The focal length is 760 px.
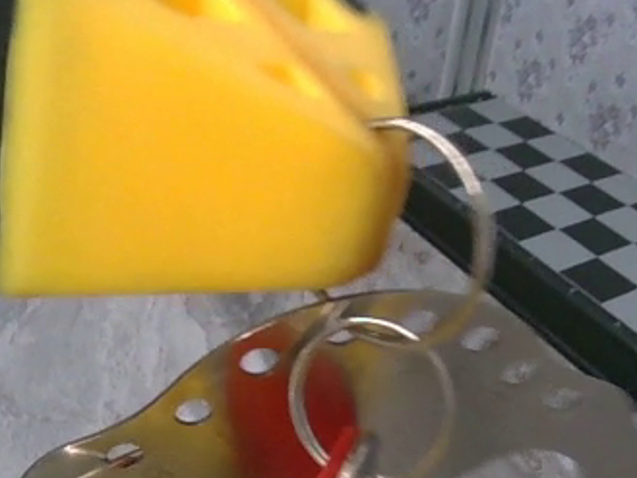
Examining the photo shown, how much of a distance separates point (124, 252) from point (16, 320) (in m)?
0.468

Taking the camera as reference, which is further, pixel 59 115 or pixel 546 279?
pixel 546 279

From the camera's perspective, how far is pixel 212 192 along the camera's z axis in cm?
7.4

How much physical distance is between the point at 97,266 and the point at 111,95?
1.7 cm

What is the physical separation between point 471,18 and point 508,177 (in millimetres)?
296

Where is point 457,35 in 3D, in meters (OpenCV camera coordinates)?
(0.157, -0.227, 0.870)

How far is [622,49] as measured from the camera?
711 mm

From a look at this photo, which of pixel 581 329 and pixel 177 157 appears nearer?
pixel 177 157

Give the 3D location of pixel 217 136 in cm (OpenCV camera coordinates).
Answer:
(-0.9, -0.9, 7.2)

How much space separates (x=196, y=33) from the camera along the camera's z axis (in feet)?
0.239

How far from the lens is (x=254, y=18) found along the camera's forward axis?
8.2 centimetres

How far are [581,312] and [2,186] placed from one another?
1.527ft

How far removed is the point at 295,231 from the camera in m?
0.076

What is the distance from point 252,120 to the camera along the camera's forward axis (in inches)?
2.82

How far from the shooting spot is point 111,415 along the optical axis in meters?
0.439

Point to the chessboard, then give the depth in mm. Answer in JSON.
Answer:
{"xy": [616, 273], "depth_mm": 523}

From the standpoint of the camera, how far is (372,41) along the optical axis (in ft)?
0.317

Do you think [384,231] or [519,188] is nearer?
[384,231]
